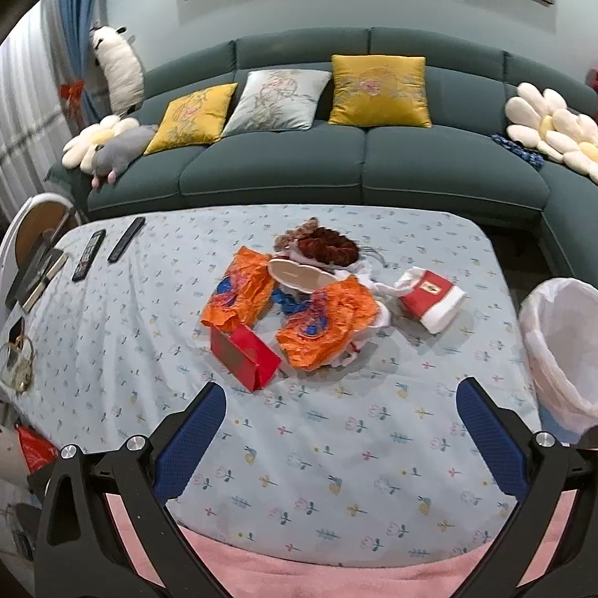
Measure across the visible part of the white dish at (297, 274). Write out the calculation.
True size ≈ 8.1 cm
Opposite edges: (268, 266), (326, 286)
Size in the image = √((326 − 268)² + (286 − 266)²) = 61 px
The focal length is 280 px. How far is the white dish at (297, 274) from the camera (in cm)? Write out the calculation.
Distance from the camera = focal length × true size ÷ size in the image = 280 × 8.1 ÷ 61 = 37.2 cm
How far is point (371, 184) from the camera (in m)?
0.875
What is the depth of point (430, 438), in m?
0.278
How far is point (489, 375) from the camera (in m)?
0.321
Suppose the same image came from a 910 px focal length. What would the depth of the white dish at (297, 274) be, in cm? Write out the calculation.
Distance from the camera = focal length × true size ÷ size in the image = 910 × 8.1 ÷ 61 = 120.8 cm
